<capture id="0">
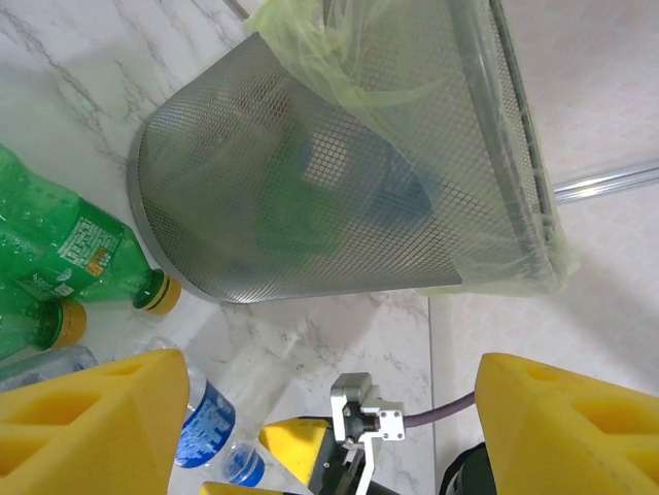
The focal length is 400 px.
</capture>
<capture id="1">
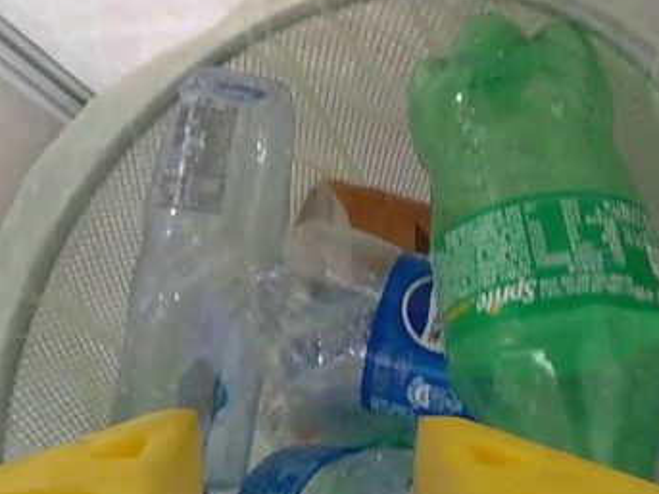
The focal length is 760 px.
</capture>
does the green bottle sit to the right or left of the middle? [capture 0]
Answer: left
